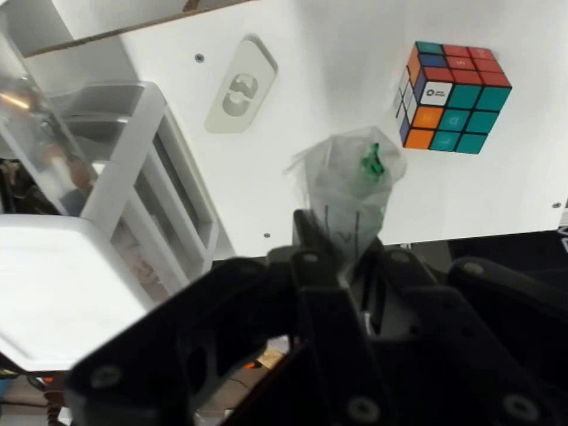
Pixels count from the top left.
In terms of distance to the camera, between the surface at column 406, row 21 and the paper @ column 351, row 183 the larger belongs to the surface at column 406, row 21.
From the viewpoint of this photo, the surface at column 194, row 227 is 46.1 cm away.
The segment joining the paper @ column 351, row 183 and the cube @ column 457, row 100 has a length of 19.6 cm.
